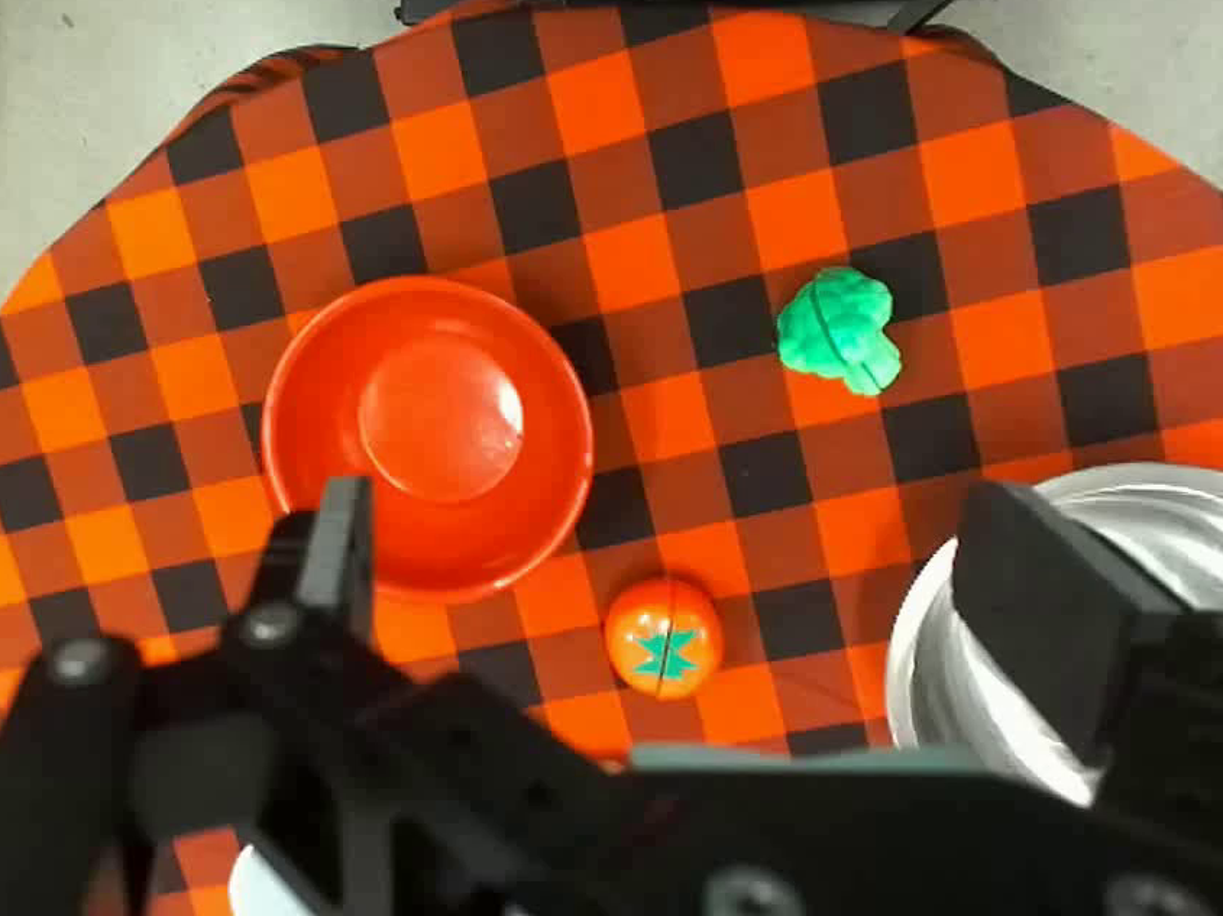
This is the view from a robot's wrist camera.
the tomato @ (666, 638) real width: 5.7 cm
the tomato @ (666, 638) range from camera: 52.7 cm
